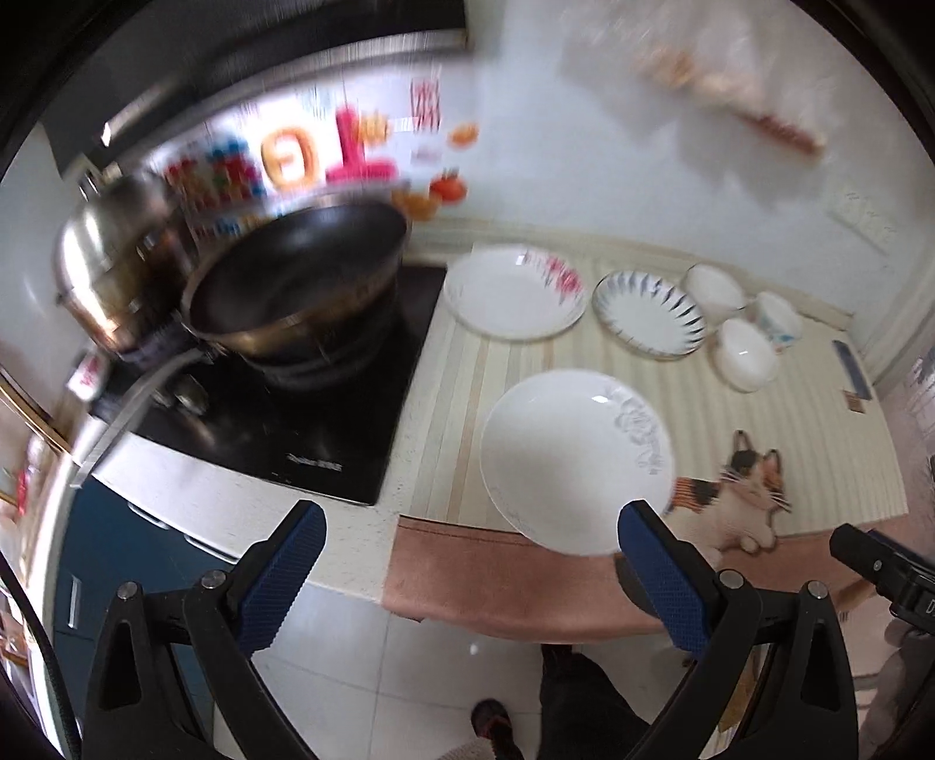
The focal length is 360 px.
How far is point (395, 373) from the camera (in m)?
0.44
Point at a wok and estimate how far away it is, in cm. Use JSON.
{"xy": [280, 291], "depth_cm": 44.4}
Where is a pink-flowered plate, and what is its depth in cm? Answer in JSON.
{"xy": [504, 291], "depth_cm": 53.2}
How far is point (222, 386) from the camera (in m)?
0.43
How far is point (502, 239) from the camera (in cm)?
58.3
